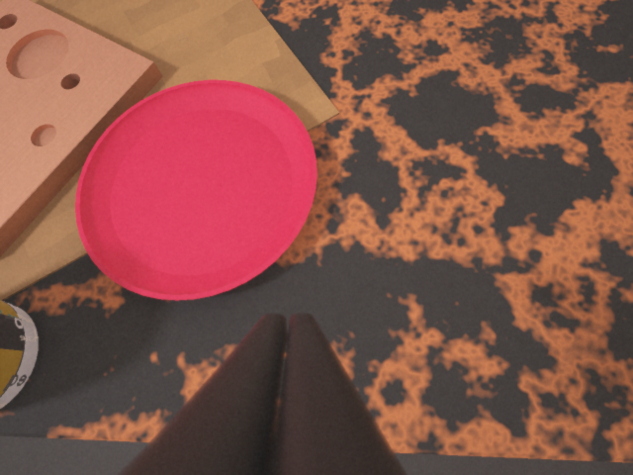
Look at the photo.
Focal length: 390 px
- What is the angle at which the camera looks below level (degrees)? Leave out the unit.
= 69
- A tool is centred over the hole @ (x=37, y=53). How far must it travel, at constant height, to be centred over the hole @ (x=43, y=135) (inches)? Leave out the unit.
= 3
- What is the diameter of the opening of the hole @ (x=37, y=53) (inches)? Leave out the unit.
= 2
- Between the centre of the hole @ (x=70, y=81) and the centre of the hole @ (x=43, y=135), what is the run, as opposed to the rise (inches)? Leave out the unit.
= 2
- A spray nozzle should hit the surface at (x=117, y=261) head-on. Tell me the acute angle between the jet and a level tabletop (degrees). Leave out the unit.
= 59
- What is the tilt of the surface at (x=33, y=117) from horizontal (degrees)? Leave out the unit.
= 0
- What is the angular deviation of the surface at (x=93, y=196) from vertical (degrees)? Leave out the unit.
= 57
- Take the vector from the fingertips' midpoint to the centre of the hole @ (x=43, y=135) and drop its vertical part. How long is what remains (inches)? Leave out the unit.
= 9
